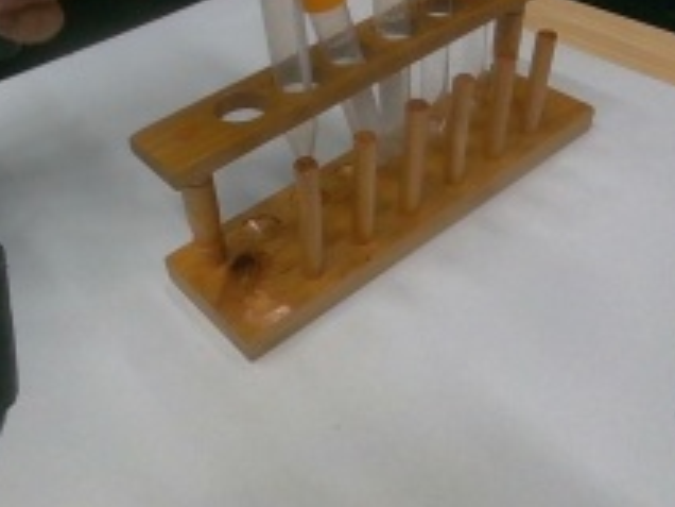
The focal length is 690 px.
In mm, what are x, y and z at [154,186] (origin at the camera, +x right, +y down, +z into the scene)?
(-103, -38, 382)

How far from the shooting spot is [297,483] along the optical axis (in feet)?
0.83

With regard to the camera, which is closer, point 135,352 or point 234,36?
point 135,352

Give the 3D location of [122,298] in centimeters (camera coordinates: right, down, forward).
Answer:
(-10.2, 2.1, 32.1)

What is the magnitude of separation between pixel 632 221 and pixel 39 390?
28.4 centimetres

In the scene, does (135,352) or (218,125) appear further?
(135,352)

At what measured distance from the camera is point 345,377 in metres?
0.28

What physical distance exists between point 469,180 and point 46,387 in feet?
0.72

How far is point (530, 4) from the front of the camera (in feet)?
1.82

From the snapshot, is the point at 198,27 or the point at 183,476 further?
the point at 198,27

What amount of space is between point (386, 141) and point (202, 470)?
177 millimetres

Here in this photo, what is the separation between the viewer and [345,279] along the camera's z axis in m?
0.31

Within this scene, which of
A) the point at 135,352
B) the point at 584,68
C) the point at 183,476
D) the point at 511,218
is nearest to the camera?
the point at 183,476

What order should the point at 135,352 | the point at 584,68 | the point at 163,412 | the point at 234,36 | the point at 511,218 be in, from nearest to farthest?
the point at 163,412, the point at 135,352, the point at 511,218, the point at 584,68, the point at 234,36

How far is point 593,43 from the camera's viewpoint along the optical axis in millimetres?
510

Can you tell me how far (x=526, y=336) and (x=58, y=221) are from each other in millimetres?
245

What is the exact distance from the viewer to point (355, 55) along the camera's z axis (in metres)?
0.30

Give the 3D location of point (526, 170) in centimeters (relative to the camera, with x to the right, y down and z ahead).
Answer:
(9.8, -4.4, 37.2)

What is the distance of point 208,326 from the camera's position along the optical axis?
0.31 m

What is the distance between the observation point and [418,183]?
1.051ft

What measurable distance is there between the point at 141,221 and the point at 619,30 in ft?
1.24

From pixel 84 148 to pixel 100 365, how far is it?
0.17 metres

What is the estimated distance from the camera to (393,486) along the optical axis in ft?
0.82
